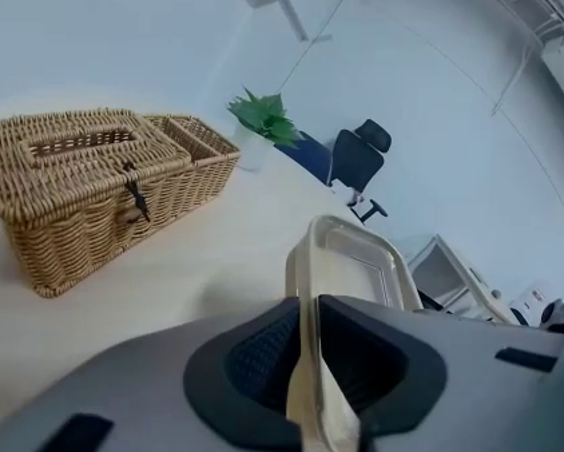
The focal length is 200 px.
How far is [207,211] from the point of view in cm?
30.3

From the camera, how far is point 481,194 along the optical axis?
1426 millimetres

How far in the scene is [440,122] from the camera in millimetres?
1302

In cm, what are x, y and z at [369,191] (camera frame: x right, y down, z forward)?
(82.5, -31.3, 177.2)

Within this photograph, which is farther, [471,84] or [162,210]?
[471,84]

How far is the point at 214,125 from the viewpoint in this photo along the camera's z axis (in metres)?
0.63

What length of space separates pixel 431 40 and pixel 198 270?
7.311 feet

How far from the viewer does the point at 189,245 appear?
243mm

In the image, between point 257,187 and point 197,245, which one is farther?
point 257,187

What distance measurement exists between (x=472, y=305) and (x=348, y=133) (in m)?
2.51

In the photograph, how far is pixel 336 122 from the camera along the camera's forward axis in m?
1.58

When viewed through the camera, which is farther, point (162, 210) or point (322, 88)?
point (322, 88)

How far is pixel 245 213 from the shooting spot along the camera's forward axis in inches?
13.93

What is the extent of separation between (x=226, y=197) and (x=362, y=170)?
1540 millimetres

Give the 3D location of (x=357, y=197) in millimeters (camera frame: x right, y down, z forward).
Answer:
(646, -240, 1636)

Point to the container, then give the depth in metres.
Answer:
[357, 262], 0.165 metres

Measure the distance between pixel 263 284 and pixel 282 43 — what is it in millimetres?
1685

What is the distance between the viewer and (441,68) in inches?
42.95
